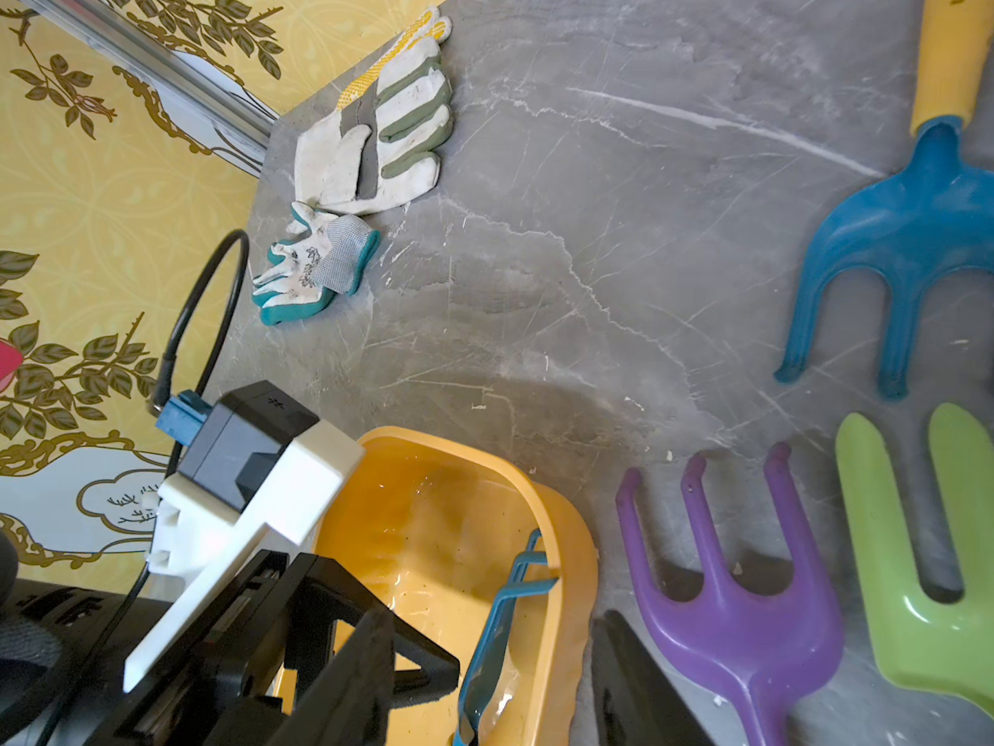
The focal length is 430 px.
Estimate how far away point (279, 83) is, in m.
0.624
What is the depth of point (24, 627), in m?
0.146
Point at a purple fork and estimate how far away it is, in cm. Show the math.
Location: (755, 647)
Edge pixels: (652, 636), (829, 581)
Size in the image = √((829 - 652)² + (636 - 581)²) = 185 px
Real size ≈ 6.9 cm
Distance from the camera = focal length · real size / size in the image = 430 · 6.9 / 185 = 16.0 cm
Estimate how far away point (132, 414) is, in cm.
59.7
